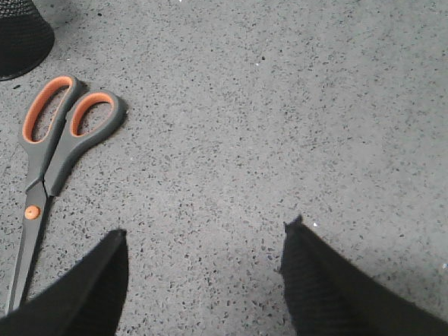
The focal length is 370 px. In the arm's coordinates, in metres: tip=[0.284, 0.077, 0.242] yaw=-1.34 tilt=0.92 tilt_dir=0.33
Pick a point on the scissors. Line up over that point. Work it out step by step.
Scissors: at (54, 154)
Where the gripper would land: (238, 316)
Offset right in the picture ≈ -0.128 m
Offset up in the picture ≈ 0.115 m
Picture right, in the arm's axes = (cos(yaw), sin(yaw)) = (cos(-1.34), sin(-1.34)) = (0.229, -0.973)
Picture up, in the arm's axes = (-sin(yaw), cos(yaw)) = (0.973, 0.229)
Move = offset right × picture right + offset up × picture up = -0.128 × (0.229, -0.973) + 0.115 × (0.973, 0.229) = (0.083, 0.151) m
Goal = tip + move = (0.284, 0.077) + (0.083, 0.151) = (0.367, 0.228) m
Distance to move = √(0.083² + 0.151²) = 0.172 m
Lined up to begin with (within 0.02 m)? 0.172 ≥ 0.02, so no
